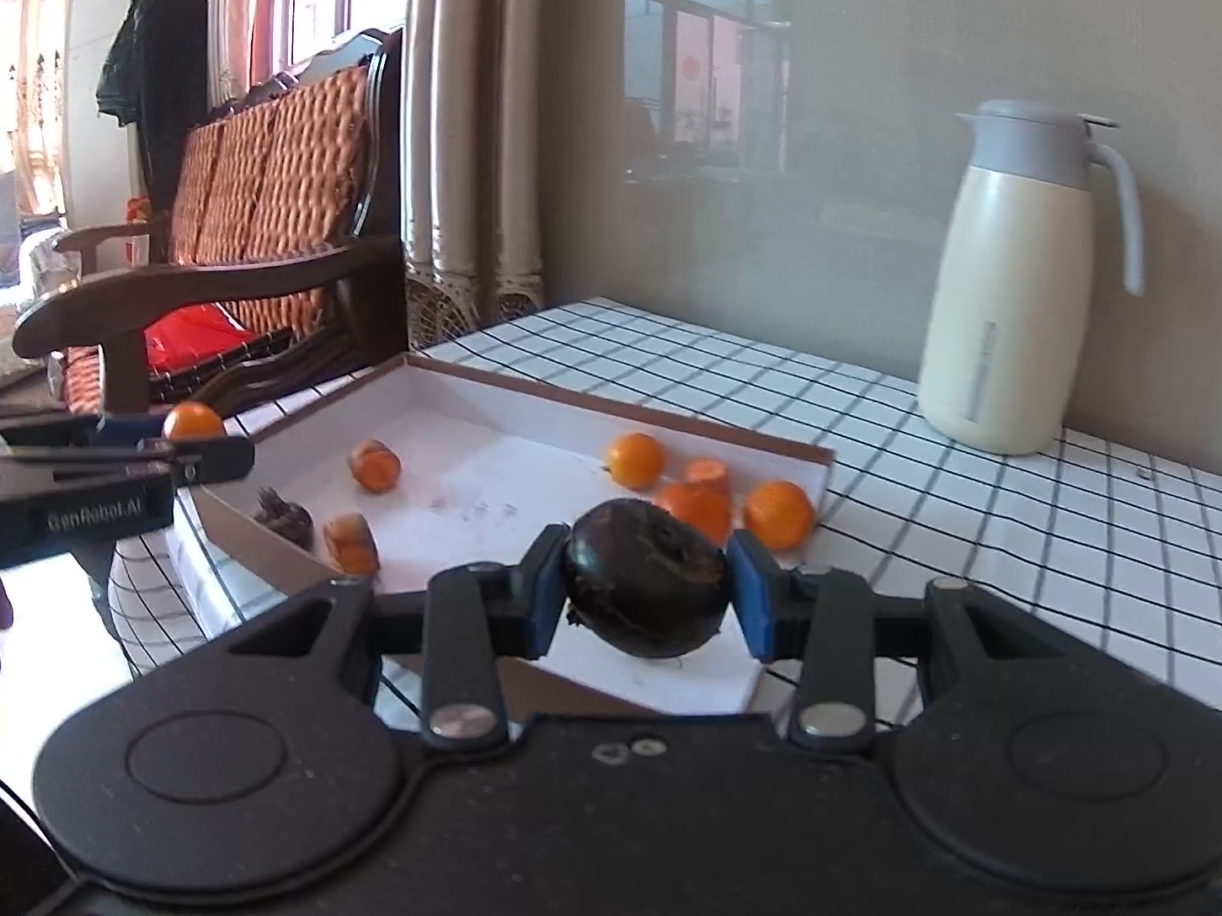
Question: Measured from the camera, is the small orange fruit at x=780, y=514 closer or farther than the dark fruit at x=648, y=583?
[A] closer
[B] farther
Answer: [B] farther

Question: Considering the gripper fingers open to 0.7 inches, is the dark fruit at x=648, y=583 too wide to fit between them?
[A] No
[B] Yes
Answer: [B] Yes

